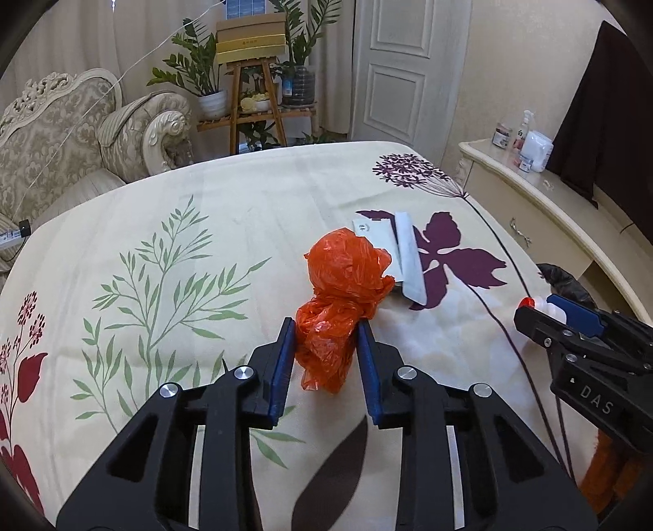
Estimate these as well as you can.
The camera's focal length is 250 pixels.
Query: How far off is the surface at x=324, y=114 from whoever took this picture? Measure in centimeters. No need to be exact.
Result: around 181 cm
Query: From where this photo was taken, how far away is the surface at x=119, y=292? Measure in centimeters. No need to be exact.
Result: around 16 cm
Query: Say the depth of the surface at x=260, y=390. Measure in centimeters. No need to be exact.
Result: around 7 cm
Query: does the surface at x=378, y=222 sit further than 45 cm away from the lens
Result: no
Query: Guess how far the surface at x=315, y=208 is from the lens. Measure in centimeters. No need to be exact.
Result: around 24 cm
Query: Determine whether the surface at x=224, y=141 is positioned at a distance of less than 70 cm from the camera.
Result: no
